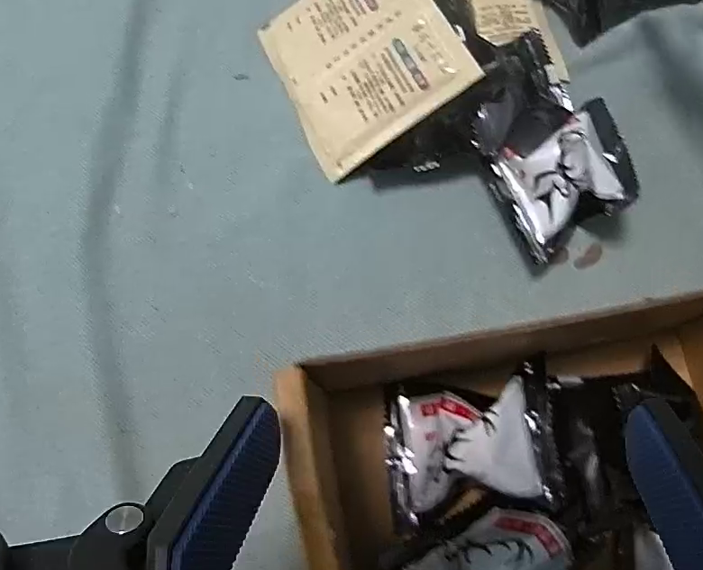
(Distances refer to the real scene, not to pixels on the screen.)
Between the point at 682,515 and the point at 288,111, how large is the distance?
21.7 cm

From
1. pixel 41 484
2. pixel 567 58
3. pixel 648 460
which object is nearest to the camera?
pixel 648 460

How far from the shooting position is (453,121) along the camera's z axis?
214 mm

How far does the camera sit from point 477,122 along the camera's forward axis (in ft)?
0.707

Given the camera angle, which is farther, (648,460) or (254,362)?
(254,362)

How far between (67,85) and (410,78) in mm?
172

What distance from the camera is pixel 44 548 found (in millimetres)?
76

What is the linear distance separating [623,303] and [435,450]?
10.6cm

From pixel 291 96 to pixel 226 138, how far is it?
3.4 cm

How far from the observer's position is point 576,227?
0.228 meters

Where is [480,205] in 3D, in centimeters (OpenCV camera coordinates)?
(5.4, -3.4, 23.0)

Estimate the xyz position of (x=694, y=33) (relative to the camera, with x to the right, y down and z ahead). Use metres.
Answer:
(0.199, -0.151, 0.261)

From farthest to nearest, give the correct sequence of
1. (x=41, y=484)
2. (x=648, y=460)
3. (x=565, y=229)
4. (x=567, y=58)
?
(x=567, y=58) > (x=565, y=229) > (x=41, y=484) > (x=648, y=460)

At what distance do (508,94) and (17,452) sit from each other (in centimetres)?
25.0

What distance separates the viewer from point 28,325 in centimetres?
20.6

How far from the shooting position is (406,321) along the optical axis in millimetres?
215

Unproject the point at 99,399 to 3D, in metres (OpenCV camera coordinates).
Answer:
(-0.100, 0.045, 0.200)

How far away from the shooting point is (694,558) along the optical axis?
0.069 meters

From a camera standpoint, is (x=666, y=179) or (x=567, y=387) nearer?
(x=567, y=387)

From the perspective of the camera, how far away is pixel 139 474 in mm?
193

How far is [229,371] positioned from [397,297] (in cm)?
7.1

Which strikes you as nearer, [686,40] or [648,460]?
[648,460]

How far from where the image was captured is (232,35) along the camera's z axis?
250 mm
